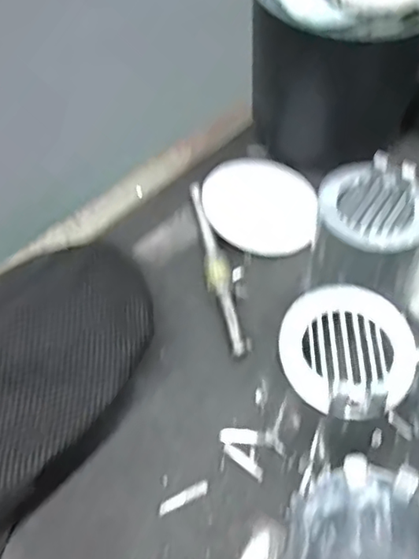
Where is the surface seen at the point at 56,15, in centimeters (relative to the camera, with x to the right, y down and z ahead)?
(-32.4, -56.0, 126.9)

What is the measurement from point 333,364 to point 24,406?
0.699 ft

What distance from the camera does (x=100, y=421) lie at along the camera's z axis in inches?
18.72

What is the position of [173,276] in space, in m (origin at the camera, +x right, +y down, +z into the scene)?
(-0.033, -0.003, 0.558)

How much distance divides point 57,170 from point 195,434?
102.5cm

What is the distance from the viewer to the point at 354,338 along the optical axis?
0.391 meters

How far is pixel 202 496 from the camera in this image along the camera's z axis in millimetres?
443

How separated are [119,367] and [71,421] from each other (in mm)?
50

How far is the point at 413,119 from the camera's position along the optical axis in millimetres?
640

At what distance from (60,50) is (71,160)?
0.236m

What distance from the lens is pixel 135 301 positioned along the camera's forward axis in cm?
48.0

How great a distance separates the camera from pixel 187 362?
1.644ft

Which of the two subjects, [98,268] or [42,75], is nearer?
[98,268]

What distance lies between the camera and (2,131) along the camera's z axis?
1.278 meters

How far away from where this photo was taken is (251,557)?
29.1 centimetres

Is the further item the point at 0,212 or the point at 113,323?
the point at 0,212

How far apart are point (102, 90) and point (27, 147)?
216 mm

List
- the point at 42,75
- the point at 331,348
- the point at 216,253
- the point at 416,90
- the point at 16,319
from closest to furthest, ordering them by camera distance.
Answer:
the point at 331,348 → the point at 16,319 → the point at 216,253 → the point at 416,90 → the point at 42,75

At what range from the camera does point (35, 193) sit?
135.2 centimetres

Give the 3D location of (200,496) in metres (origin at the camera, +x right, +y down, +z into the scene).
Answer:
(-0.006, 0.157, 0.443)

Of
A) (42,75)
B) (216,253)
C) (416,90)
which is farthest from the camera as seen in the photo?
(42,75)

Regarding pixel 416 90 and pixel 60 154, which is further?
pixel 60 154

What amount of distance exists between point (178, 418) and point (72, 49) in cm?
106.7
